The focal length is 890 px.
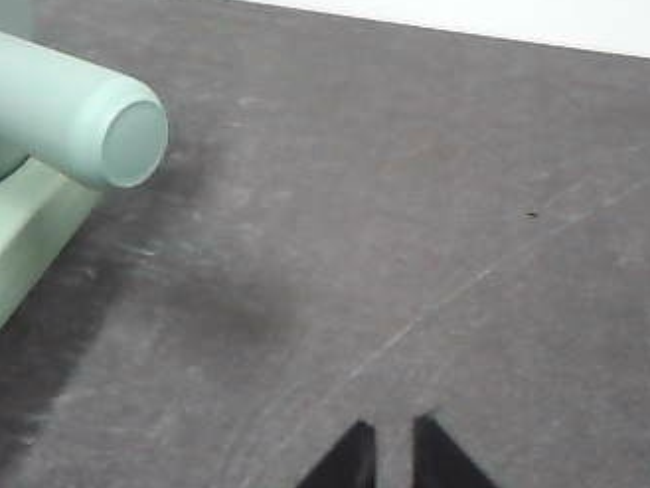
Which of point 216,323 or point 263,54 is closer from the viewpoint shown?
point 216,323

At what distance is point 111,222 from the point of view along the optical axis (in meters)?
0.415

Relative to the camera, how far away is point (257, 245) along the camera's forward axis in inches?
16.08

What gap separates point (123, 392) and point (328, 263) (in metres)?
0.117

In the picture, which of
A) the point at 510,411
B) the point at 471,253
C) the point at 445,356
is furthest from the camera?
the point at 471,253

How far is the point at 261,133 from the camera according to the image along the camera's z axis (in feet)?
1.680

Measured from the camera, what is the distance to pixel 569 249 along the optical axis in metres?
0.431

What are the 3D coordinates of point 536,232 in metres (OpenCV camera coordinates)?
(0.107, -0.006, 0.443)

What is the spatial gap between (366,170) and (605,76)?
0.270 meters

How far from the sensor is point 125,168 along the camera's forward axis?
0.801 ft

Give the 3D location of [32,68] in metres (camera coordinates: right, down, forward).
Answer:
(-0.079, -0.048, 0.251)

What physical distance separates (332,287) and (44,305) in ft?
0.380

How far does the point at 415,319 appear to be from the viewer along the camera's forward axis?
0.371 m

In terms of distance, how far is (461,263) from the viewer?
41.1cm

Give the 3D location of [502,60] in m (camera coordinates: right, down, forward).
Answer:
(0.135, -0.139, 0.665)

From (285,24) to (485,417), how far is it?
435 mm

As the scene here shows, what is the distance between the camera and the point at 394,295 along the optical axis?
1.264 ft

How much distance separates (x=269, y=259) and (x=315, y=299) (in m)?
0.035

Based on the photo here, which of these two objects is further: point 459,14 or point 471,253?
point 459,14

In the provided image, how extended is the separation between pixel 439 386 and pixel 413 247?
9.9 cm

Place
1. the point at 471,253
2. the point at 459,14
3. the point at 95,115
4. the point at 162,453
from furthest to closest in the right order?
the point at 459,14
the point at 471,253
the point at 162,453
the point at 95,115

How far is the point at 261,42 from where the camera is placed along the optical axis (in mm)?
644

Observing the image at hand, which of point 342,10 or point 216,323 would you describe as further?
point 342,10
